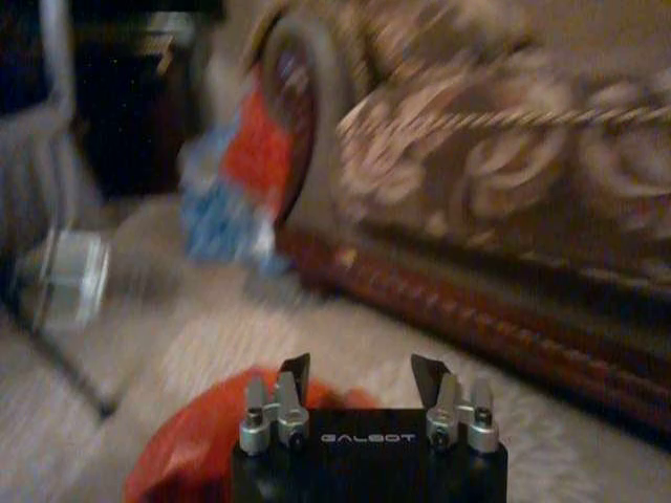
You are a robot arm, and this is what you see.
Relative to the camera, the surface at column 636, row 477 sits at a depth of 56.3cm.
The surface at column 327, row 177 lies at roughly 90.4cm from the camera.
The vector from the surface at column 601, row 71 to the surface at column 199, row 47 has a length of 211.0cm.
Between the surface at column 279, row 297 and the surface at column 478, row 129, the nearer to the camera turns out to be the surface at column 478, row 129.
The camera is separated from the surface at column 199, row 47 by 203.6cm.
